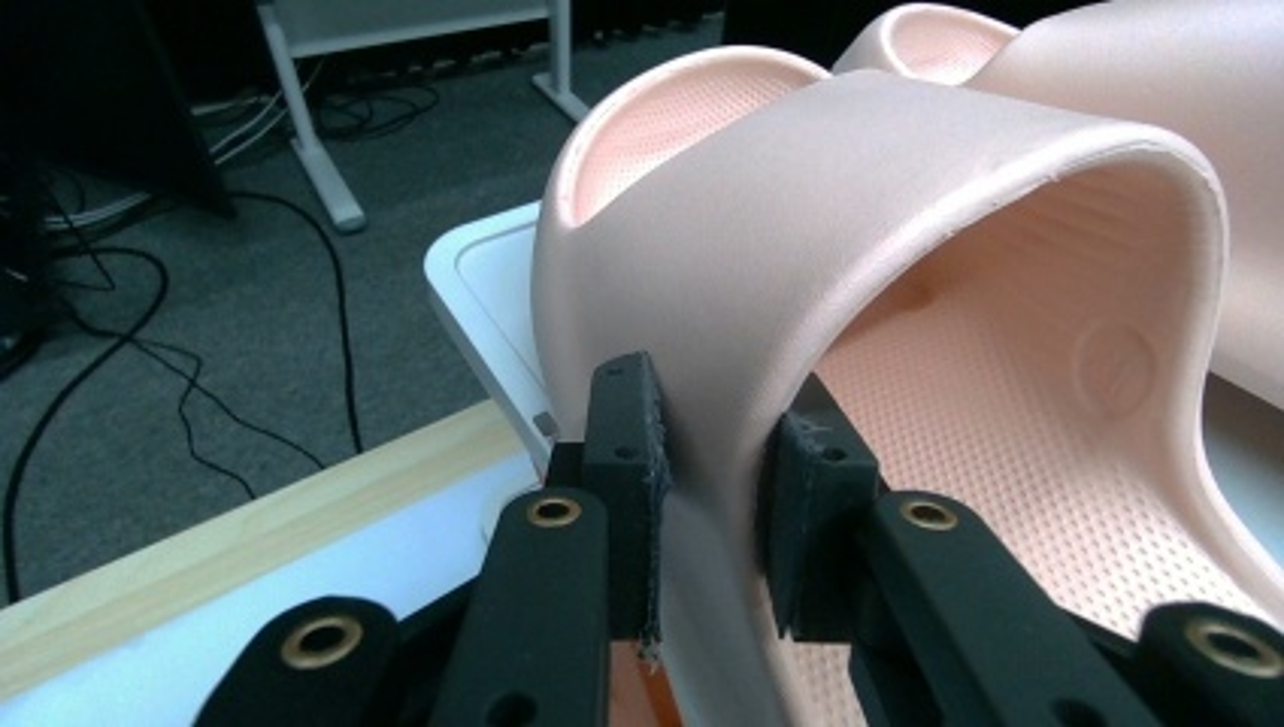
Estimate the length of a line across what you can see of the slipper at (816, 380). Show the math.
Actual span ≈ 12.8 cm
Edges: (558, 421), (1216, 317)
Apparent span = √((1216 − 558)² + (421 − 317)²) = 666 px
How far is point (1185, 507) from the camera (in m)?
0.135
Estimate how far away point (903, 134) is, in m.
0.097
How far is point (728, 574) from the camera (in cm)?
9.1
